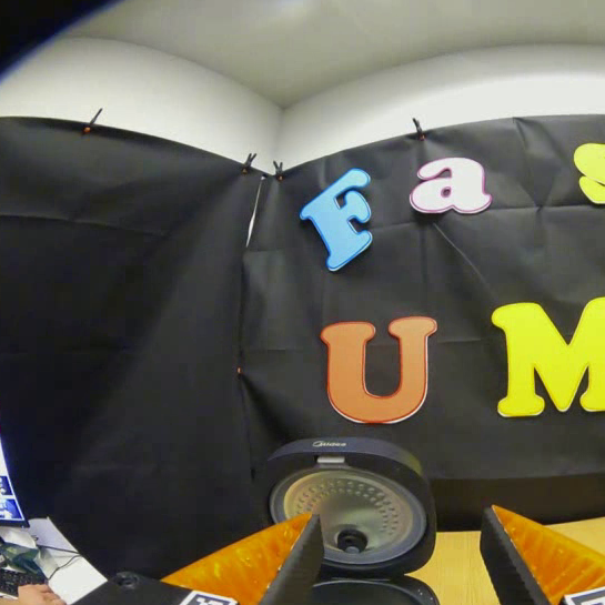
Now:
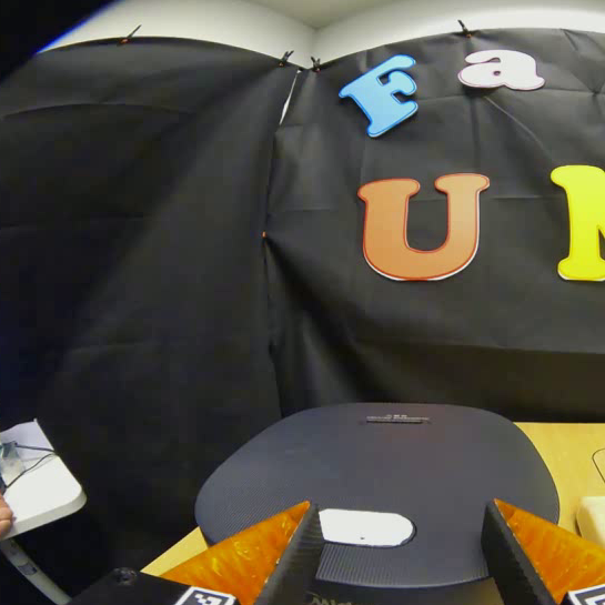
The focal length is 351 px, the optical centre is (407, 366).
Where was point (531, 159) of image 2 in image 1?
[474, 296]
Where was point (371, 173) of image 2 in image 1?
[331, 313]
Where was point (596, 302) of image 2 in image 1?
[533, 432]
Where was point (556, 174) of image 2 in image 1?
[497, 315]
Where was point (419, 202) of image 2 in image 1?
[375, 347]
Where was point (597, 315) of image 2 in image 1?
[533, 444]
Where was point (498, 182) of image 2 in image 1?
[445, 324]
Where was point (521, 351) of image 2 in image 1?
[467, 478]
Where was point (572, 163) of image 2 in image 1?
[511, 302]
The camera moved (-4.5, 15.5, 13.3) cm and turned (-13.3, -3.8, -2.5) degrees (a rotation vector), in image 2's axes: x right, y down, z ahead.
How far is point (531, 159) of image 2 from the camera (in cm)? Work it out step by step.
Same point in image 1: (474, 296)
Lens distortion: too large to triangulate
Depth ≈ 58.9 cm
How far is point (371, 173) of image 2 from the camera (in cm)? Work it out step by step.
Same point in image 1: (331, 313)
Lens distortion: too large to triangulate
Depth ≈ 72.1 cm
